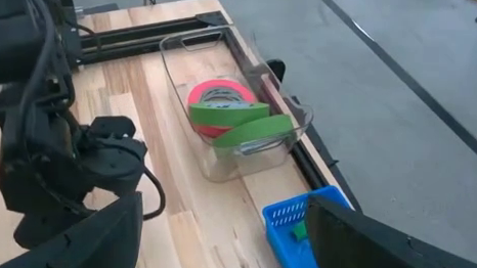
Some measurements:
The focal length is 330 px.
**my fingertips and the blue basket seen at column 301, row 256, less than 20 cm apart?
[1] Yes
[2] No**
[2]

